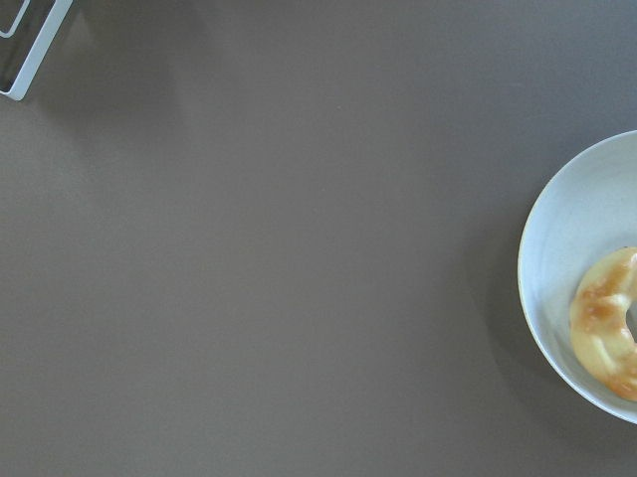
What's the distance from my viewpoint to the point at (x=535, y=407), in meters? It's roughly 0.325 metres from the lens.
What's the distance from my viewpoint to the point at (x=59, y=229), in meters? It's roughly 0.368 metres from the lens.
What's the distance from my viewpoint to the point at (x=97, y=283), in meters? It's roughly 0.361 metres from the lens.
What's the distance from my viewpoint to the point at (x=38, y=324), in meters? It's roughly 0.362 metres from the lens.
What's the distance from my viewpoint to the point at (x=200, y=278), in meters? It's roughly 0.354 metres from the lens.
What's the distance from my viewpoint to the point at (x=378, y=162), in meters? It's roughly 0.351 metres from the lens.
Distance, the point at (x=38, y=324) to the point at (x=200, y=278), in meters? Estimated: 0.135 metres.
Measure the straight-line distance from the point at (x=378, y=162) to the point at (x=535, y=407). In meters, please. ~0.209 metres
